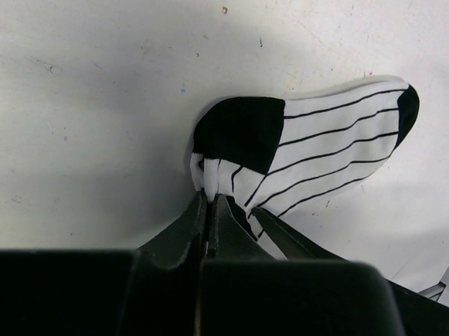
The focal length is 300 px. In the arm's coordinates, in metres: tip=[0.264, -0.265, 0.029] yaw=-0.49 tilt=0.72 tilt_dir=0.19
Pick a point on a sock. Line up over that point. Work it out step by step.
Sock: at (330, 149)
Where the gripper would land: (197, 185)
Offset right in the image ≈ 0.102 m
Offset up in the image ≈ -0.001 m
Image right, in the arm's axes = (cos(yaw), sin(yaw)) = (cos(-0.49), sin(-0.49)) = (0.882, -0.471)
Image up, in the arm's axes = (-sin(yaw), cos(yaw)) = (0.471, 0.882)
Move = offset right · image right + offset up · image up = 0.102 · (0.882, -0.471) + (-0.001) · (0.471, 0.882) = (0.089, -0.049) m
Target = tip + move = (0.264, -0.265) + (0.089, -0.049) = (0.353, -0.314) m
Length of the move = √(0.089² + (-0.049)²) = 0.102 m
Lined up already (within 0.02 m)? 0.102 ≥ 0.02, so no
